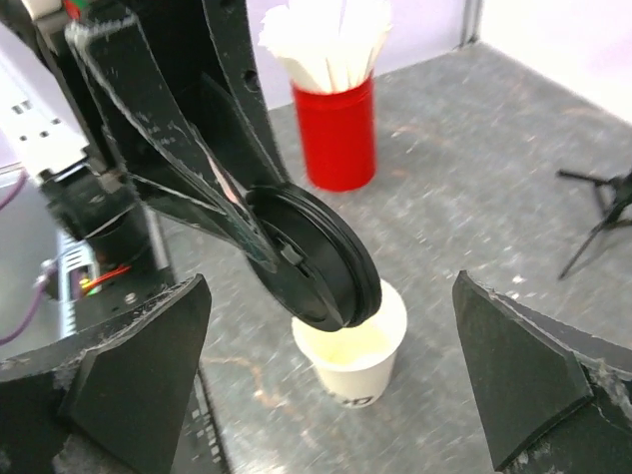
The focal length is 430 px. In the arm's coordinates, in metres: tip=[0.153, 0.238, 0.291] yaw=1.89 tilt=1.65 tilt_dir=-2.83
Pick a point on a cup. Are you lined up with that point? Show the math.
Cup: pixel (350, 354)
Spot straight below the gripper: below the image
Gap right in the image ≈ -0.001 m
Gap up in the image ≈ 0.070 m
Image right, in the arm's axes = (cos(yaw), sin(yaw)) = (cos(1.89), sin(1.89)) = (-0.314, 0.949)
Image up, in the arm's axes = (-sin(yaw), cos(yaw)) = (-0.949, -0.314)
Move = gap right · image right + gap up · image up = -0.001 · (-0.314, 0.949) + 0.070 · (-0.949, -0.314) = (-0.066, -0.023) m
Goal = tip + move = (0.153, 0.238) + (-0.066, -0.023) = (0.087, 0.215) m
Distance to move = √((-0.066)² + (-0.023)²) = 0.070 m
Lined up (within 0.02 m)? 0.070 ≥ 0.02, so no
